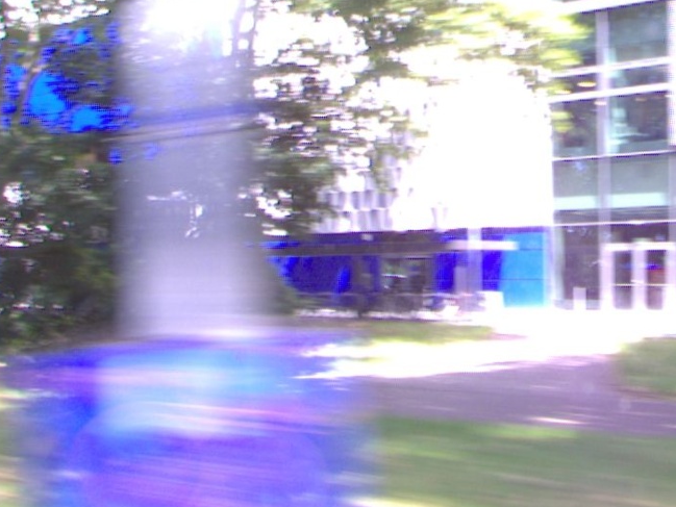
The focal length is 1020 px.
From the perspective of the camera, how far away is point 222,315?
284 cm

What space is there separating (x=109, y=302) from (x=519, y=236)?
13.9 m

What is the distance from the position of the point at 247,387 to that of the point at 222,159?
596mm

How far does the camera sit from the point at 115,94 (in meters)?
25.4

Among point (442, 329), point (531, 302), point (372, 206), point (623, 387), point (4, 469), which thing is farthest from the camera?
point (372, 206)

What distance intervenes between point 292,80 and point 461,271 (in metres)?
7.80

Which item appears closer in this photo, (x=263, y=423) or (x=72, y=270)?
(x=263, y=423)

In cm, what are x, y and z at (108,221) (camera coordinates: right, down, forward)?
(-516, -69, 2559)

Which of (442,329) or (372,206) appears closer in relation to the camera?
(442,329)

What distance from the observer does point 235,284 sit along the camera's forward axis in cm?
279

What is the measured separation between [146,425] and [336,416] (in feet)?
1.49

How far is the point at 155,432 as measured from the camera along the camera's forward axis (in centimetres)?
263

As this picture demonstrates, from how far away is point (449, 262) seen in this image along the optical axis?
3853cm

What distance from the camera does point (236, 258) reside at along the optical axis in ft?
9.39

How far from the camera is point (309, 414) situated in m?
2.66

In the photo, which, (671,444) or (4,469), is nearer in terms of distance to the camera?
(4,469)

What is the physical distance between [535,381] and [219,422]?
557 inches

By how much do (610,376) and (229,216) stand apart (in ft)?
48.7

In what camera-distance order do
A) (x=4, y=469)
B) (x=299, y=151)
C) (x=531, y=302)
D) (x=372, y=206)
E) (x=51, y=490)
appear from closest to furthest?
(x=51, y=490), (x=4, y=469), (x=299, y=151), (x=531, y=302), (x=372, y=206)

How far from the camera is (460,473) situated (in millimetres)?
7116

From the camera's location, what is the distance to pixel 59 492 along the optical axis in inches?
269

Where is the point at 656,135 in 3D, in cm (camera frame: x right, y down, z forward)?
(1402, -505, 4373)

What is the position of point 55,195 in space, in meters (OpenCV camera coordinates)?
(-6.43, -1.28, 26.08)
